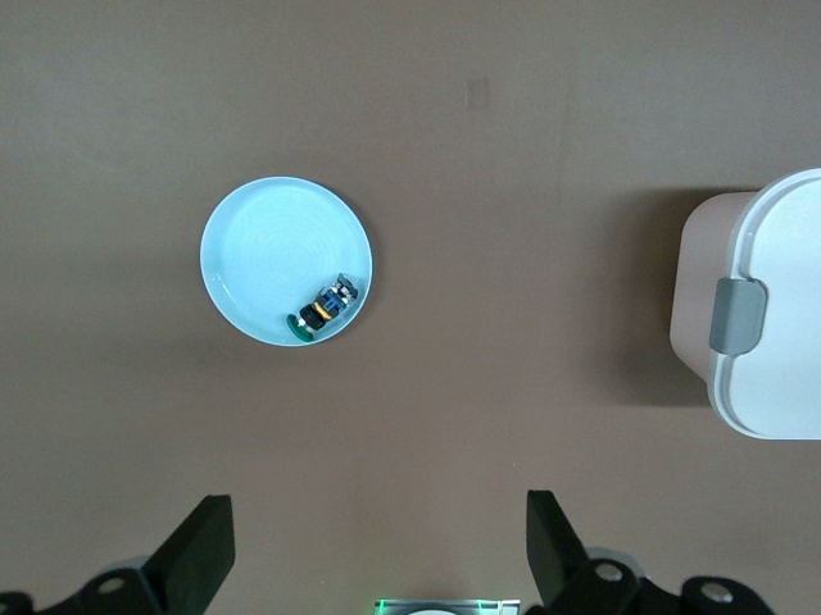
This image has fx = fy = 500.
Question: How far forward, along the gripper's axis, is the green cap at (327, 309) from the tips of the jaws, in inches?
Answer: Roughly 14.6 inches

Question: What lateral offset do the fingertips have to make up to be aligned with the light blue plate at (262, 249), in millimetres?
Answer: 159 millimetres to the left

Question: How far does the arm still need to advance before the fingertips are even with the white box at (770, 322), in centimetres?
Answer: Roughly 25.0 centimetres

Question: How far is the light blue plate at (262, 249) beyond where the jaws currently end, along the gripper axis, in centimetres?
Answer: Roughly 39.6 centimetres

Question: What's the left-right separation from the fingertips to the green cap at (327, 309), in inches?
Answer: 3.3 inches to the left

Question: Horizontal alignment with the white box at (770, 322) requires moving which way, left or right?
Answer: Right

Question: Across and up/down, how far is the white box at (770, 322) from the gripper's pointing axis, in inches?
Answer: 12.0 inches to the right and 1.3 inches up

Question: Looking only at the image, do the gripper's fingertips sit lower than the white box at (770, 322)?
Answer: Yes

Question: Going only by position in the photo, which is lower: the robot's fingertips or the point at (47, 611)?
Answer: The point at (47, 611)

